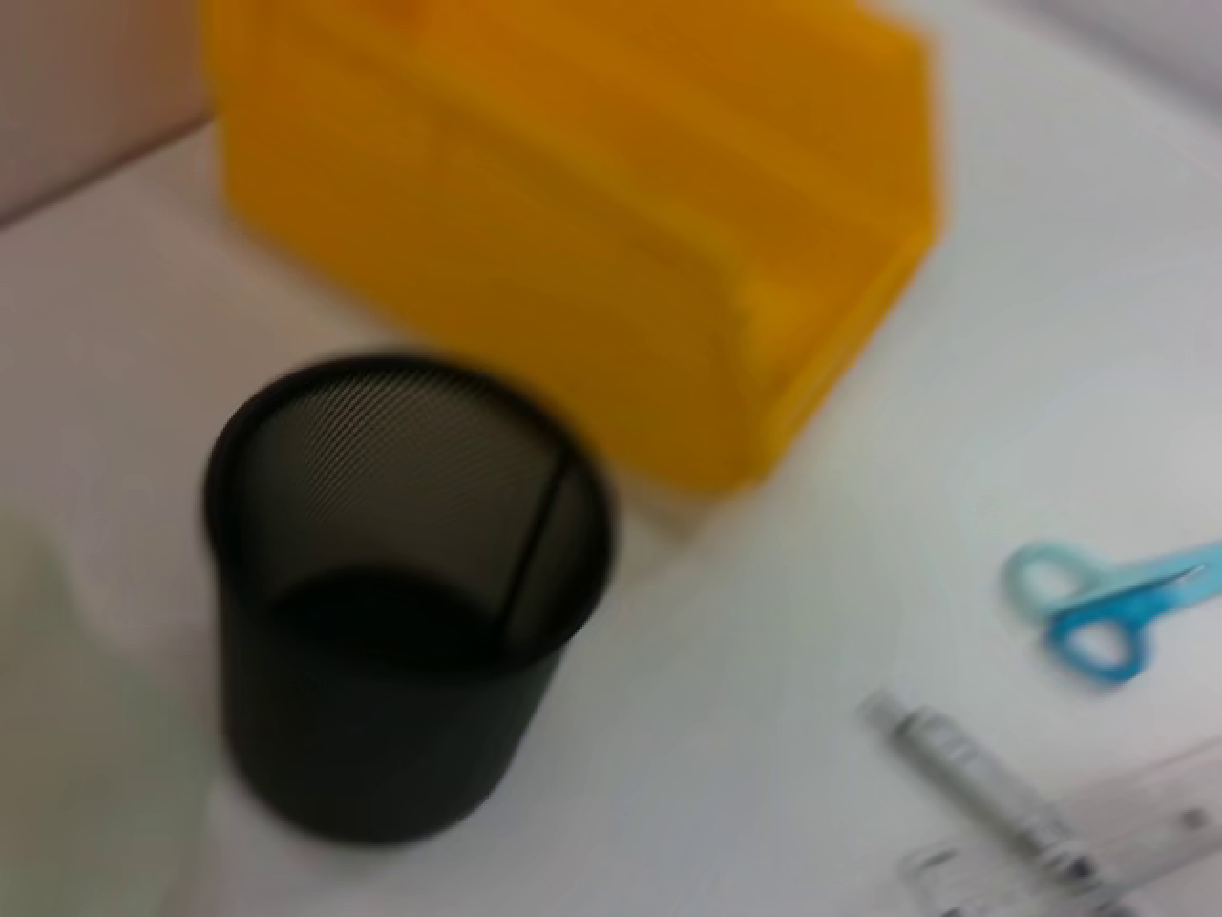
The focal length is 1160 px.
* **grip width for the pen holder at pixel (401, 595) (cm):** 8
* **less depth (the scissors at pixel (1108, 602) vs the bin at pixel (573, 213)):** bin
